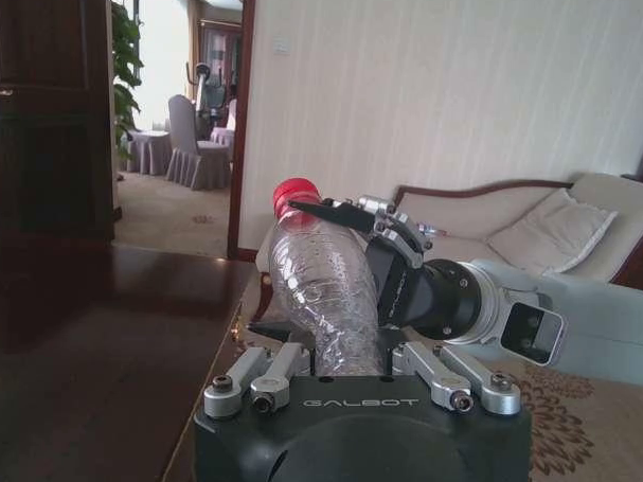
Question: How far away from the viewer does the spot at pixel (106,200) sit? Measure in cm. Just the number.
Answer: 259.7

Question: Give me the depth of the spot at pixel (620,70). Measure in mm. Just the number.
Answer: 2298

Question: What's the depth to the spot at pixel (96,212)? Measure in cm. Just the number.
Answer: 252.6

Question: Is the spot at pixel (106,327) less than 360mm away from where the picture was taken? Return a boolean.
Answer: false

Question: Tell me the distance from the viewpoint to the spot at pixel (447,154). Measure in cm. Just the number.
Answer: 248.8

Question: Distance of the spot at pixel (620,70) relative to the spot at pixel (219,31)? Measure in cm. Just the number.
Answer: 422.8

